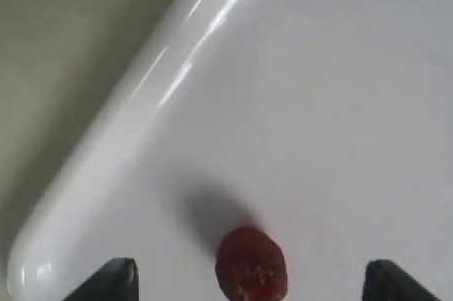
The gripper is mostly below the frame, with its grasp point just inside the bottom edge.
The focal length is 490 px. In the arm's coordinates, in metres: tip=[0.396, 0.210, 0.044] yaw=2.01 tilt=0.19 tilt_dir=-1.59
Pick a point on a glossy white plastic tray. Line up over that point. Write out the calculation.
Glossy white plastic tray: at (362, 97)
Going straight down, the gripper lands at: (275, 203)
Error right in the image ≈ 0.027 m
Error up in the image ≈ 0.039 m
Image right, in the arm's axes = (cos(yaw), sin(yaw)) = (cos(2.01), sin(2.01)) = (-0.425, 0.905)
Image up, in the arm's axes = (-sin(yaw), cos(yaw)) = (-0.905, -0.425)
Move = error right × image right + error up × image up = 0.027 × (-0.425, 0.905) + 0.039 × (-0.905, -0.425) = (-0.047, 0.008) m
Target = tip + move = (0.396, 0.210) + (-0.047, 0.008) = (0.349, 0.218) m
Length of the move = √((-0.047)² + 0.008²) = 0.048 m
Lined up already (within 0.02 m)? 0.048 ≥ 0.02, so no
